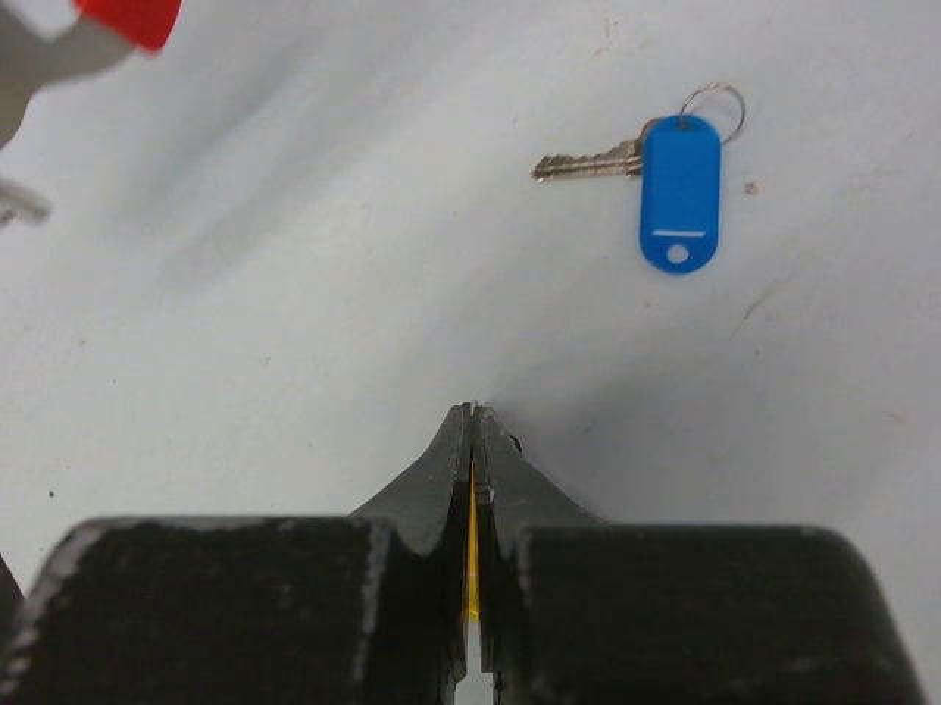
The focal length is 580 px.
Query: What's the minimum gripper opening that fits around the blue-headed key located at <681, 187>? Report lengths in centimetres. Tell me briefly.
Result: Best guess: 2.1cm.
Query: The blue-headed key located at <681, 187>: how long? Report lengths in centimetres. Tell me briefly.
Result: 4.8cm.
